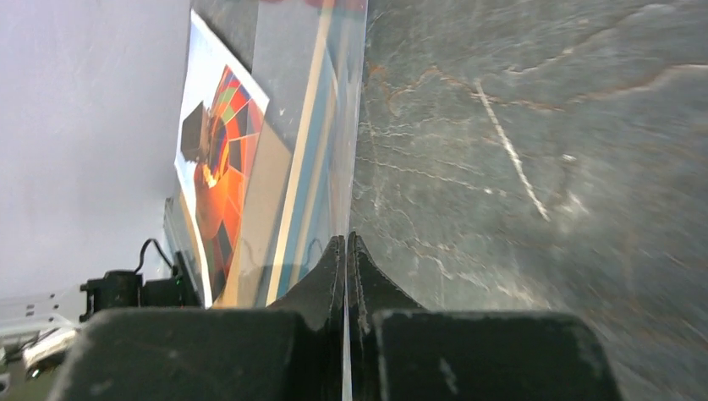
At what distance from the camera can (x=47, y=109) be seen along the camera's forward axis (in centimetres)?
69.0

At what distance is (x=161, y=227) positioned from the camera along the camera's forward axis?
900 mm

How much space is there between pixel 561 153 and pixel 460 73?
0.204 feet

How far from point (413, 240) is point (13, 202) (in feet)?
2.924

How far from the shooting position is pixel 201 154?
576mm

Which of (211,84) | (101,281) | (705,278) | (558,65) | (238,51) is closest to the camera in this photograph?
(705,278)

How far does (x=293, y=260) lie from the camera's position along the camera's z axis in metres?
0.305

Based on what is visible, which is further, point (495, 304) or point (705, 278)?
point (495, 304)

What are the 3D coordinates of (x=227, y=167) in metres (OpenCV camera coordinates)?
(-0.158, -0.042, 0.456)

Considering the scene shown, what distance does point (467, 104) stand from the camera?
0.169m

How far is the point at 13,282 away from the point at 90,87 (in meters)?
0.468

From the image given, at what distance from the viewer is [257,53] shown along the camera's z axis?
389 mm

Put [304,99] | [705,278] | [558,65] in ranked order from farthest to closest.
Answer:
[304,99], [558,65], [705,278]

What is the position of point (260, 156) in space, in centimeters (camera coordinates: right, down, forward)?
(-9.4, -4.4, 36.5)

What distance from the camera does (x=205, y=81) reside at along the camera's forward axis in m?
0.553

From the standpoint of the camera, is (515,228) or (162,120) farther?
(162,120)

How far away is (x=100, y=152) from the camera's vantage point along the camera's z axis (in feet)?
2.507

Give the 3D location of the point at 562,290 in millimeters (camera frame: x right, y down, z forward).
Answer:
(77, 33, 134)

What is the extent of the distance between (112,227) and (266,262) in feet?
2.243

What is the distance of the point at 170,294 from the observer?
2.054 feet

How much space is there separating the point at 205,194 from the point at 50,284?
580 mm

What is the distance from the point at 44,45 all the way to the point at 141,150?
0.799ft

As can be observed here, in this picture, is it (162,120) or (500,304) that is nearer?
(500,304)
